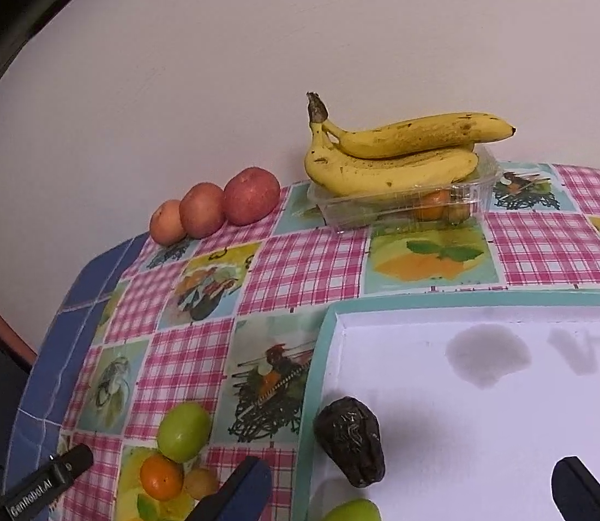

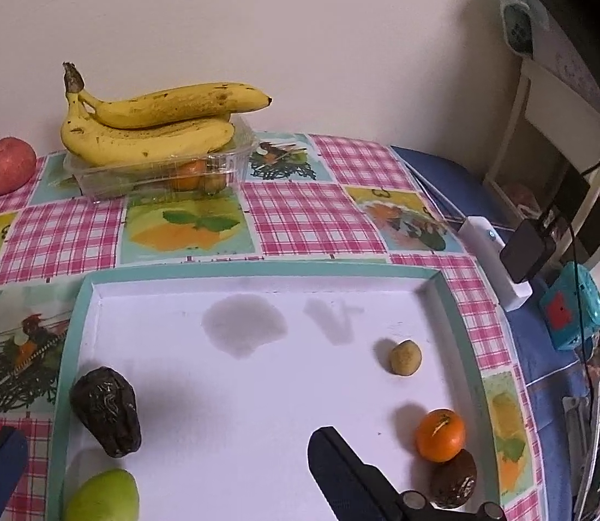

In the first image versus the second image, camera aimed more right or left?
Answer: left
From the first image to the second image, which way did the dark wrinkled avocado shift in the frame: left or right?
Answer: left
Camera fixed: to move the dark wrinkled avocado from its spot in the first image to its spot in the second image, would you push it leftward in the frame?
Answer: yes
